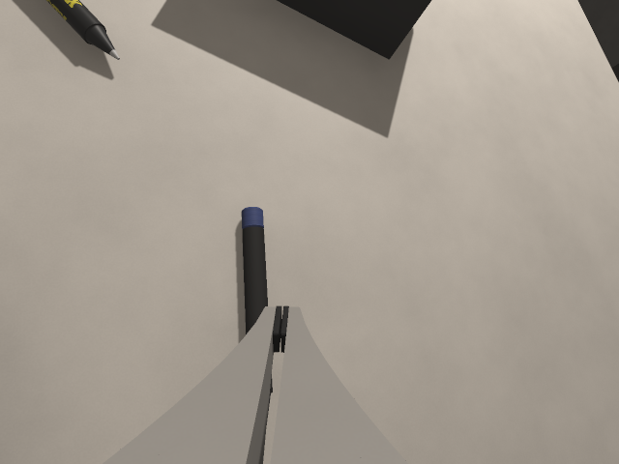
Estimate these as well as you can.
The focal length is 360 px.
Point x=235, y=42 is more remote from the camera than point x=9, y=162 by 62mm.
The segment joining the marker seen at x=254, y=268 and point x=235, y=42 has a length of 154mm.
For the marker seen at x=254, y=268 versus point x=596, y=313, the deeper object is point x=596, y=313.
From the viewpoint of this photo, point x=605, y=321 is 272mm away.
